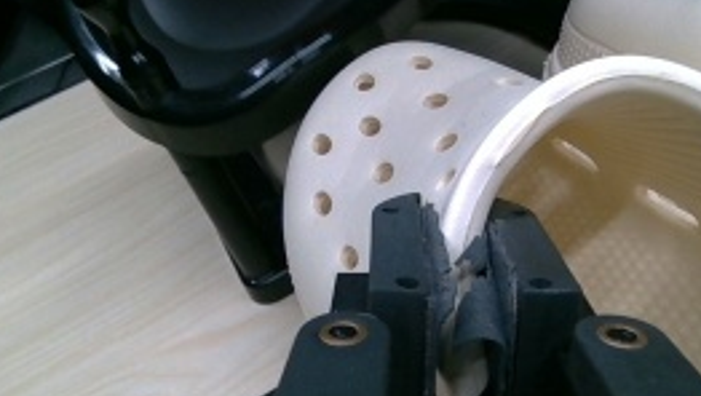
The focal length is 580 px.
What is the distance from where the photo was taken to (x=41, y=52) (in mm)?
2023

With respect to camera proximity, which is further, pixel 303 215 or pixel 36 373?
pixel 36 373

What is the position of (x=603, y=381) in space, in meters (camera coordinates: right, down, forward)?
(0.027, 0.020, 0.060)

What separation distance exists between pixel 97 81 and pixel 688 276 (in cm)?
20.6

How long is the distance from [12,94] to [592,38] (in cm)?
221.9

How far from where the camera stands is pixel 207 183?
0.770 ft

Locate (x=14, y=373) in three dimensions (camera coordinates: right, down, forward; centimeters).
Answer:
(-16.0, 8.5, 29.0)

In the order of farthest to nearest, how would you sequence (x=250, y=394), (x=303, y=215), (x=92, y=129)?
(x=92, y=129) → (x=250, y=394) → (x=303, y=215)

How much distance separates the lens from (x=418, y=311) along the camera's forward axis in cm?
7.7

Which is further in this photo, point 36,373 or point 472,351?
point 36,373

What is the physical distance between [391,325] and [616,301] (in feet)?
0.378

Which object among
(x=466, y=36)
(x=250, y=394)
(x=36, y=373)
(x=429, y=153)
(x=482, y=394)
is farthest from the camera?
(x=466, y=36)

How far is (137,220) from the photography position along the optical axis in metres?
0.353

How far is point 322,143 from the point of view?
0.180 meters

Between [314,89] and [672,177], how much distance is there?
124mm

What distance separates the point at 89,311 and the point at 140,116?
14.2cm

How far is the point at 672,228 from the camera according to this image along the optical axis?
0.148 metres

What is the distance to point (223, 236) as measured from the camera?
0.839 ft

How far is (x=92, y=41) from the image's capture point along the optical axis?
0.690ft

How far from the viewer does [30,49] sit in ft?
6.577

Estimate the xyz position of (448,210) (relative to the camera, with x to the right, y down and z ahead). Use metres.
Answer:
(0.017, 0.002, 0.098)

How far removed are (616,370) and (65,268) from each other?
0.337 metres
